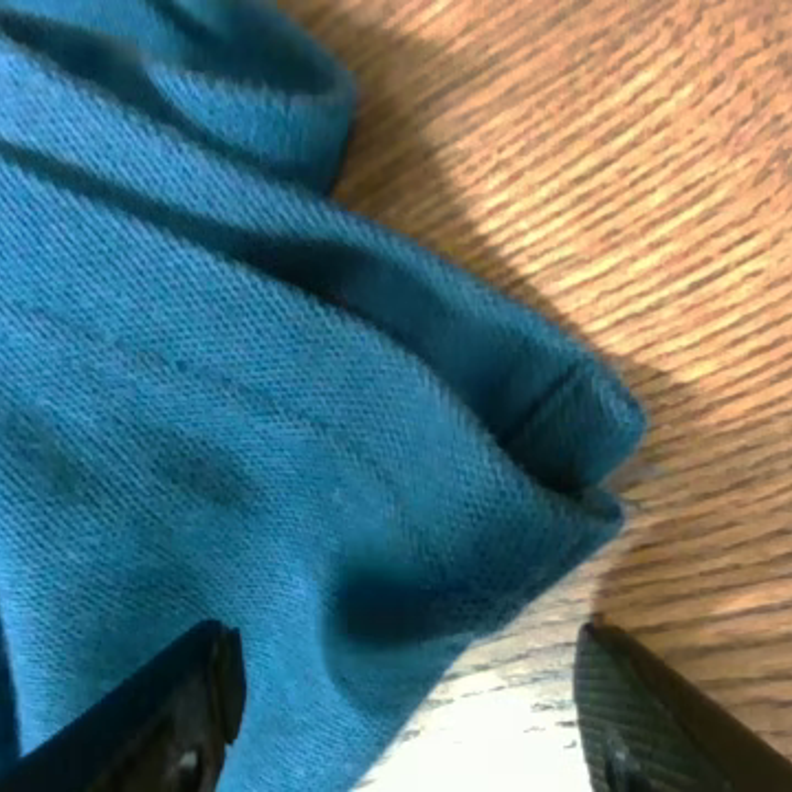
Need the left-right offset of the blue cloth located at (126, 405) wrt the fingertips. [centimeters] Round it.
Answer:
4 to the left
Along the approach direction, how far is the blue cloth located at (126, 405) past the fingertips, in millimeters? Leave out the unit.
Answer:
16
